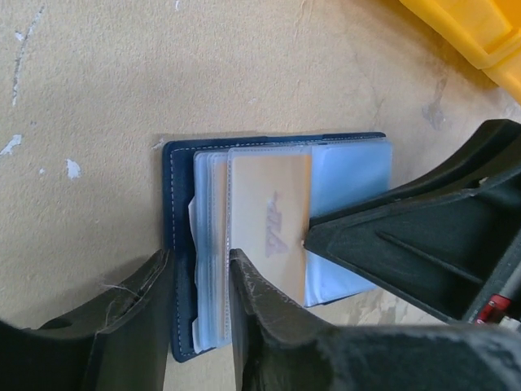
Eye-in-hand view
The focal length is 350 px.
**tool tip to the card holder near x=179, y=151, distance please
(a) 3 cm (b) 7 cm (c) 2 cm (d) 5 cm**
d

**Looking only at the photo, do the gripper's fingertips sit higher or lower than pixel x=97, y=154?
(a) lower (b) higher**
a

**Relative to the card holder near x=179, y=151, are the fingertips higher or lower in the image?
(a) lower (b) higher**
a

